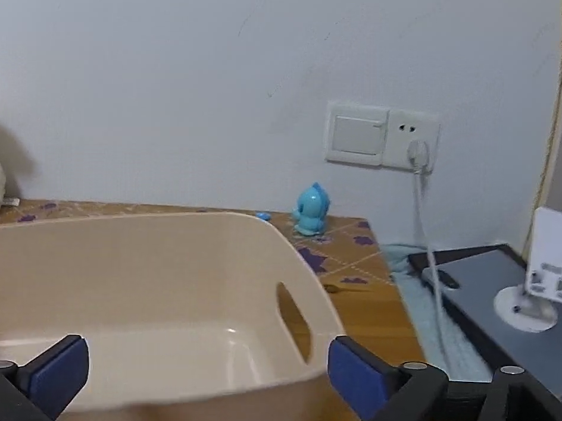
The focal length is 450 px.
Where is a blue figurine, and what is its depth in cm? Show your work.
Location: (314, 201)
Edge pixels: (305, 234), (316, 182)
Size in the image = √((316 − 305)² + (234 − 182)²) = 53 px
Real size ≈ 7.4 cm
Depth = focal length × real size / size in the image = 450 × 7.4 / 53 = 62.8 cm
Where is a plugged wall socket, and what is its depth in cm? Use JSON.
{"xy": [407, 126], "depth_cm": 60.0}
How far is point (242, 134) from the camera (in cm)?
63.5
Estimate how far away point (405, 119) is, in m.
0.596
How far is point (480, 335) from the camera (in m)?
0.472
